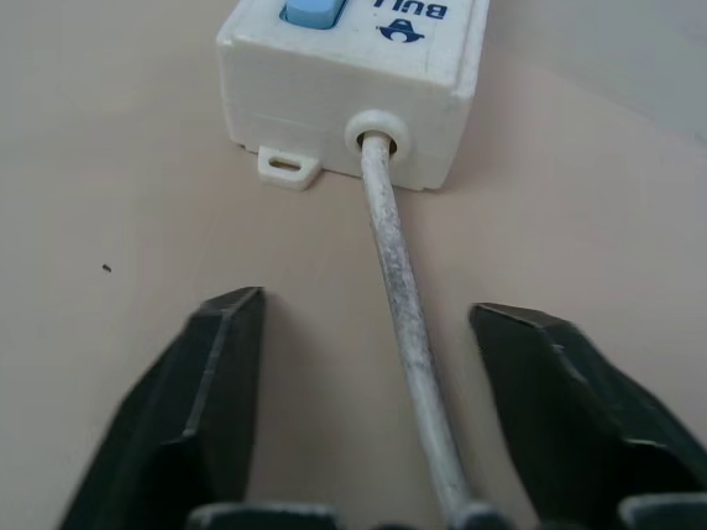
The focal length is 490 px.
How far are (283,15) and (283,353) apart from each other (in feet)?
0.255

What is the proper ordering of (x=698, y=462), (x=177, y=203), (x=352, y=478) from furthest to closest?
(x=177, y=203), (x=352, y=478), (x=698, y=462)

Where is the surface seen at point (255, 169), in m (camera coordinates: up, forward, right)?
(0.027, 0.135, -0.027)

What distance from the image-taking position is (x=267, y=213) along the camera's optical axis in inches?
5.04

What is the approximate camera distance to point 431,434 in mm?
88

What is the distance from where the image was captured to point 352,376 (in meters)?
0.103

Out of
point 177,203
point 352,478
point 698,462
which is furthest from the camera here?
point 177,203

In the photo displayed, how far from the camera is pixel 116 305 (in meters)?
0.109

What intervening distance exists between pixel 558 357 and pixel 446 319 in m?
0.040

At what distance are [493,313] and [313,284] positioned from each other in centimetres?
4.4

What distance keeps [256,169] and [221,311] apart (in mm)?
63

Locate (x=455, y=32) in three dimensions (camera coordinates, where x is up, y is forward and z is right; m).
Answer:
(0.055, 0.117, 0.024)

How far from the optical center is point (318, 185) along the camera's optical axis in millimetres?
132

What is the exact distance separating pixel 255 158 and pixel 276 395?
0.228 feet

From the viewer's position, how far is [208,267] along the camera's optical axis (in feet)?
0.387

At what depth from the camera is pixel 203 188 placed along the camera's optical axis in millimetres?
131

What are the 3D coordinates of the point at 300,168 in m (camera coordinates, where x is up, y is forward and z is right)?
(0.025, 0.129, -0.014)

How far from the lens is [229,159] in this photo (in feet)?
0.447

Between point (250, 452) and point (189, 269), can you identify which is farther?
point (189, 269)

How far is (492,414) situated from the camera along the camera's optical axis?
0.097m

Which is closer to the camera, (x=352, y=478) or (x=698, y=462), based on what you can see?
(x=698, y=462)

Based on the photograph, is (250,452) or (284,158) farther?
(284,158)

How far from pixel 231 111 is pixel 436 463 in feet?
0.306
